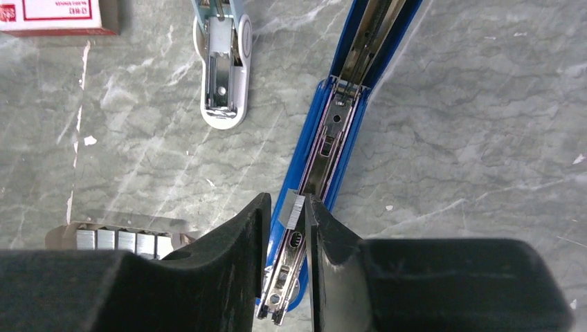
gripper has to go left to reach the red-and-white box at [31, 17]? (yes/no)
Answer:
yes
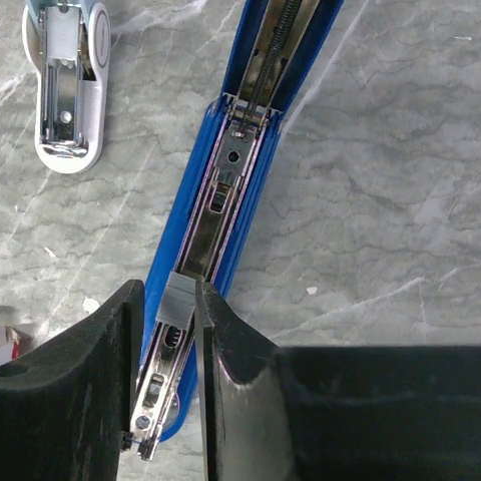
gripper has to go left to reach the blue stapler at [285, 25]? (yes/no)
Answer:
no
